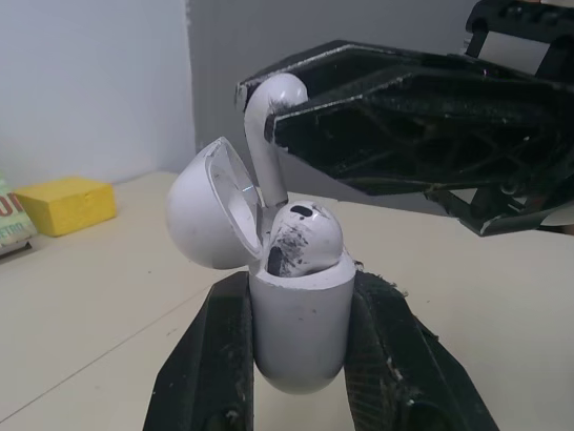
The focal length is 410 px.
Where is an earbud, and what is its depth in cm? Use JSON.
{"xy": [307, 237], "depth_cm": 7.3}
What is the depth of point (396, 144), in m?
0.09
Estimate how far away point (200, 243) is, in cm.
7.7
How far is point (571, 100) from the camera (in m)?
0.10
